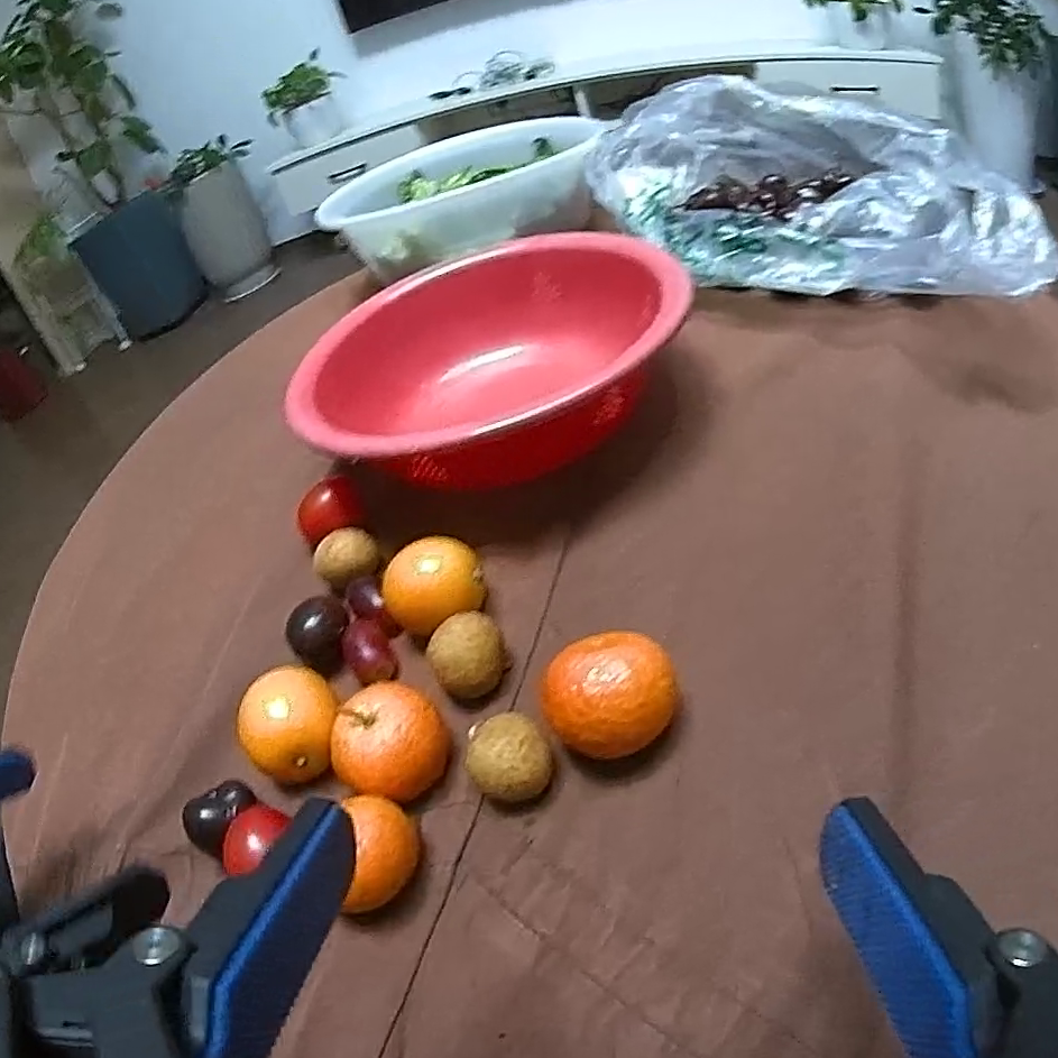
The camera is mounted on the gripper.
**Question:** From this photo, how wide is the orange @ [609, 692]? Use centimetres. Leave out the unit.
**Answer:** 3.8

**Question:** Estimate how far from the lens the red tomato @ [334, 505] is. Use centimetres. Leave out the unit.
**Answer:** 28.1

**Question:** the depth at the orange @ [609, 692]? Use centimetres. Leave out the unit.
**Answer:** 18.6

